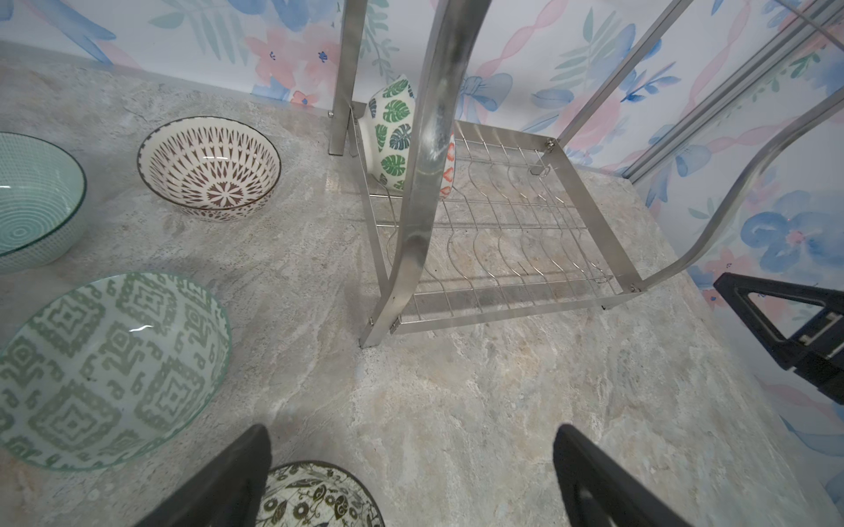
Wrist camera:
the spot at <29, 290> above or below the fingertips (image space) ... above
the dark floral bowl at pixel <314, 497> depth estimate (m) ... 0.22
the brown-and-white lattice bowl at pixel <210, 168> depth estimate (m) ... 0.32
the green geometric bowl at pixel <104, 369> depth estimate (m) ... 0.22
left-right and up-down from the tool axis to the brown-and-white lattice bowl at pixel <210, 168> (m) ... 0.22 to the left, 0.04 up
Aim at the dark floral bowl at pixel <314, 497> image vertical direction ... down
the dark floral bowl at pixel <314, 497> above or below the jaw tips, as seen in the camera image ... below
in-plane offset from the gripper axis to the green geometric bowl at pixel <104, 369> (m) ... 0.23 to the left, 0.07 down
